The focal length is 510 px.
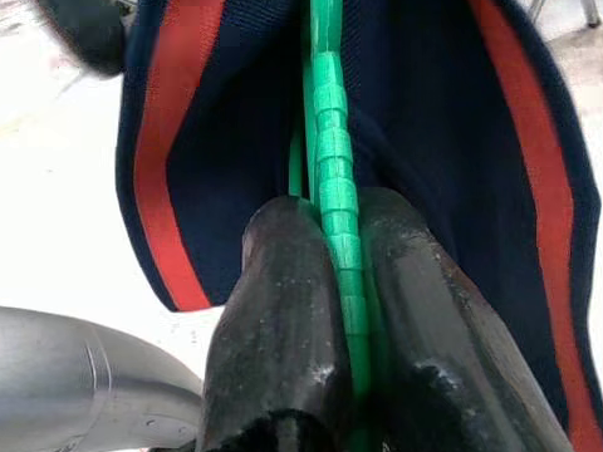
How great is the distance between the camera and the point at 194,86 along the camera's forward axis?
98 millimetres

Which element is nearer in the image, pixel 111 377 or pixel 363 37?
pixel 363 37

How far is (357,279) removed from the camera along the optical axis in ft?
0.23

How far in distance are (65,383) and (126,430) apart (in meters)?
0.07

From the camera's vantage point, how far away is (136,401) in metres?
0.33

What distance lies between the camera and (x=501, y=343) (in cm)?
6.1

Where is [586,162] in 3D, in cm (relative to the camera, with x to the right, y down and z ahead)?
(5.4, -1.2, 9.8)

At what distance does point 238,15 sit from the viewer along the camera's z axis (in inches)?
3.52

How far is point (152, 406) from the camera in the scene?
1.130 feet

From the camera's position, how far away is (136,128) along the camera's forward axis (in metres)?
0.10

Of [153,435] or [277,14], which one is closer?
[277,14]

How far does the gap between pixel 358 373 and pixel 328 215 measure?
2.4 cm

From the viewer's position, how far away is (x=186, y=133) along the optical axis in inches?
4.26

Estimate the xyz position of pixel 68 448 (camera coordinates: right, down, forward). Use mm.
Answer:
(-145, 139, 305)

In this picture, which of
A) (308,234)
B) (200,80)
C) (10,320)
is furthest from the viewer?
(10,320)

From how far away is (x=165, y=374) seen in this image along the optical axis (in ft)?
1.18

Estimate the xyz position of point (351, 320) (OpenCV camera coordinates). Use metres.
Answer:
(0.007, 0.012, 0.066)

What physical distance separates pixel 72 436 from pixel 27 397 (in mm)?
51

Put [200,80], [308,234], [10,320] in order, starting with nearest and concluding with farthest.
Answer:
[308,234]
[200,80]
[10,320]

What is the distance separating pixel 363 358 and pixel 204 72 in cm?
6.2

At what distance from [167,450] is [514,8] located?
16.55 inches

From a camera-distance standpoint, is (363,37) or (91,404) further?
(91,404)
